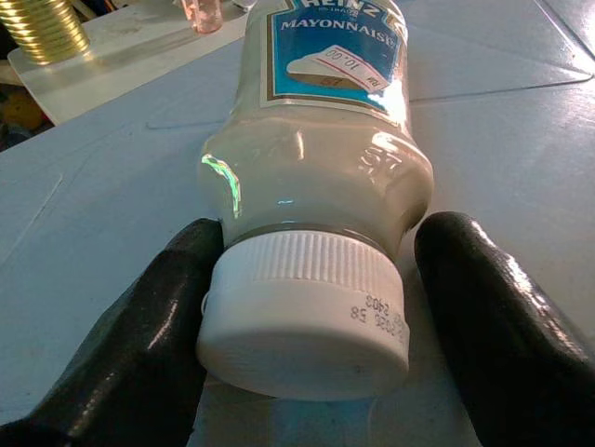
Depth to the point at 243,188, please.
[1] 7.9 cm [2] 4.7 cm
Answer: 1
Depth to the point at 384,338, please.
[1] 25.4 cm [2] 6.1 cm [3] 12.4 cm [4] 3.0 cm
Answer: 2
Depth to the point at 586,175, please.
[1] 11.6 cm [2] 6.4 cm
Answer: 1
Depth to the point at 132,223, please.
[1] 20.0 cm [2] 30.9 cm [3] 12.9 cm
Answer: 3
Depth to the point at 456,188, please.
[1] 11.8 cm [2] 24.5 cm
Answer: 1
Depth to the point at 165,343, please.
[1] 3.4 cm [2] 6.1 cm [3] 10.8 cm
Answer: 2
